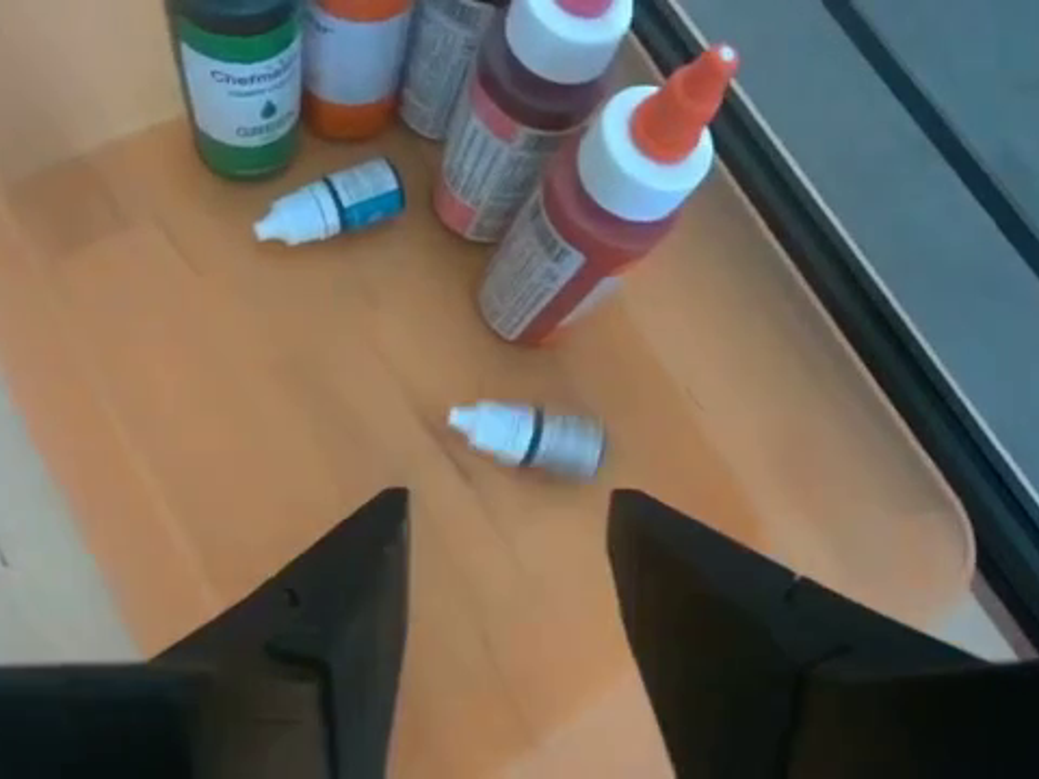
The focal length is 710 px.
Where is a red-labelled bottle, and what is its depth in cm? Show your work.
Location: (626, 174)
Edge pixels: (563, 146), (664, 235)
Apparent size = sqrt((664 - 563)^2 + (235 - 146)^2) = 135 px
True size ≈ 3.2 cm
Depth = focal length * true size / apparent size = 710 * 3.2 / 135 = 16.8 cm
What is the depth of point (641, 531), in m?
0.091
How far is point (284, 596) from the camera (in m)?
0.071
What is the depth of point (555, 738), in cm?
21.0
